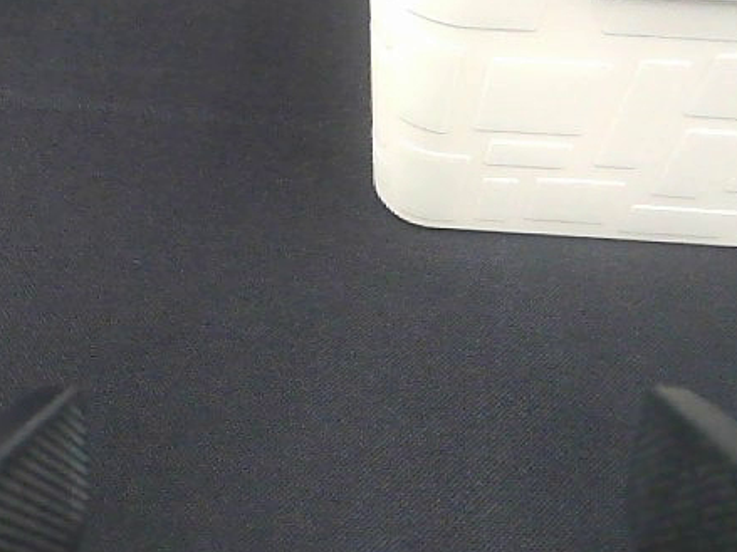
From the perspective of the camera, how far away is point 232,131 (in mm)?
463

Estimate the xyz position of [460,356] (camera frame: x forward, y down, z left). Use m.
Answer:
(0.395, 0.037, -0.043)

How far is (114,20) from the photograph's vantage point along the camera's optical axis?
0.506 m

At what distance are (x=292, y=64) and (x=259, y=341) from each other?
0.186 m

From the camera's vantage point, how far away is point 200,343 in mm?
393

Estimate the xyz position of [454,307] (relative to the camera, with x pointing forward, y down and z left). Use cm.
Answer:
(40.9, 1.5, -4.2)

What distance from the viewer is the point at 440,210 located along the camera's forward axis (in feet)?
1.364

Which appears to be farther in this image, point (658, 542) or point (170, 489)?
point (170, 489)

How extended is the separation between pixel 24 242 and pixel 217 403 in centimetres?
13.3

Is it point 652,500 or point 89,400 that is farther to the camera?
point 89,400

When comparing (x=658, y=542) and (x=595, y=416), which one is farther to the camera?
(x=595, y=416)

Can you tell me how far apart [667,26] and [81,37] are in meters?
0.346

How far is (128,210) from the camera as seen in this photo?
43.0 cm

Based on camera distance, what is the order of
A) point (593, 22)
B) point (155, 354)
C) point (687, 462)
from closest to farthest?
point (687, 462) < point (593, 22) < point (155, 354)

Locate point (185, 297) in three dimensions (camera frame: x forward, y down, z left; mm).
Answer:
(405, 10, 88)

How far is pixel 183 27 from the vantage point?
1.662ft

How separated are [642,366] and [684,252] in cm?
7.4

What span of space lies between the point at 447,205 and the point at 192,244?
0.129 meters

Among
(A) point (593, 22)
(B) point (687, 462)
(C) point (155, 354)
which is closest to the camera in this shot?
(B) point (687, 462)

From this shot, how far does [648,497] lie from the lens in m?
0.117

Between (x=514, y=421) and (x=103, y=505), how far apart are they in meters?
0.178

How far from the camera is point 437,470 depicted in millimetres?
365

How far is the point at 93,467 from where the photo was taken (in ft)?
1.178
